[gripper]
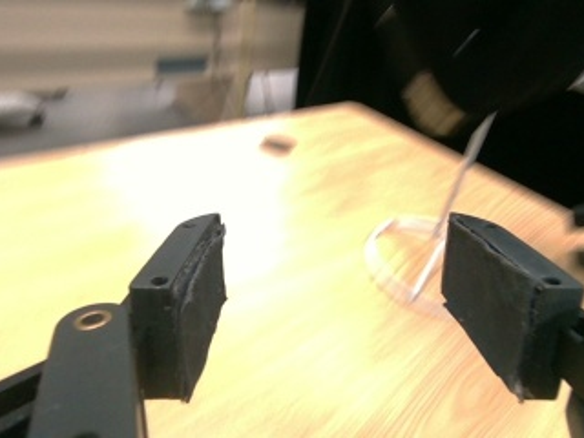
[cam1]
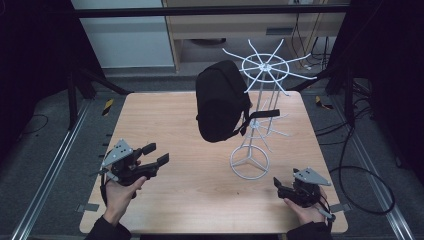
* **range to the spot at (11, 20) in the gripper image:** 114.2 cm.
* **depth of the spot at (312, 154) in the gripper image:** 55.8 cm.
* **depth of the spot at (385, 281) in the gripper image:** 36.5 cm.
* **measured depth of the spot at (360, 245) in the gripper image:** 40.5 cm.
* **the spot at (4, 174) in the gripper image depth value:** 40.8 cm.
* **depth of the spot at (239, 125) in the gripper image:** 60.1 cm.
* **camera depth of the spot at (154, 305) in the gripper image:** 6.8 cm.
